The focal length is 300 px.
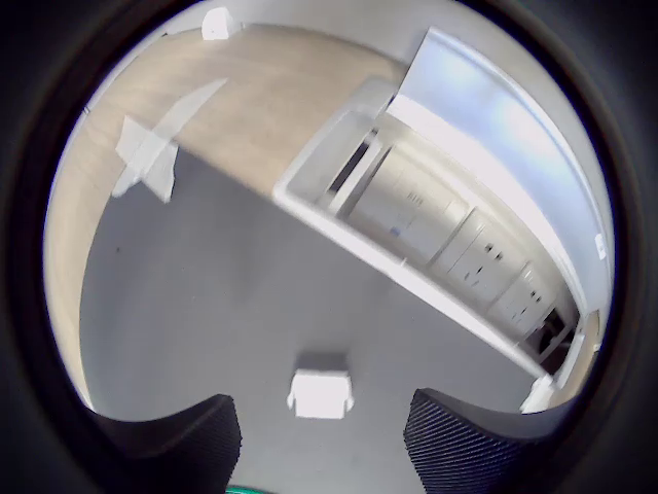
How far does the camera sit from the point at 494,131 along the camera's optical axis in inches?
4.92

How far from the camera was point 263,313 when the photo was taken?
0.431ft

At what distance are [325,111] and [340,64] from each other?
5.0cm

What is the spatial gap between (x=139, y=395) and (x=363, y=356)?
0.522ft

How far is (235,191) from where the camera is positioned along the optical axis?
0.451 ft

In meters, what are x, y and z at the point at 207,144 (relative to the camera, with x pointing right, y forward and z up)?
(-0.072, 0.141, 0.064)

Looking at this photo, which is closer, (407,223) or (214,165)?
(214,165)

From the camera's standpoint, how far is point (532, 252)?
0.224 metres

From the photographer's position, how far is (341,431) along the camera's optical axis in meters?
0.126

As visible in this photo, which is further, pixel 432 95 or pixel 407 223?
pixel 407 223

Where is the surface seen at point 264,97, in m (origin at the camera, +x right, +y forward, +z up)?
(-0.041, 0.146, 0.096)

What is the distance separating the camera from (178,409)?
0.398 ft

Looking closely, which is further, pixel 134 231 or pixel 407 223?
pixel 407 223

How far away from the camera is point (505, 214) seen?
8.68 inches

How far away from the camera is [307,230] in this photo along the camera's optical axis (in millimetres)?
137

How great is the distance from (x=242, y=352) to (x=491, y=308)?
254mm

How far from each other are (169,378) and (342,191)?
14.8 cm

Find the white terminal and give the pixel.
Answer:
(322, 391)
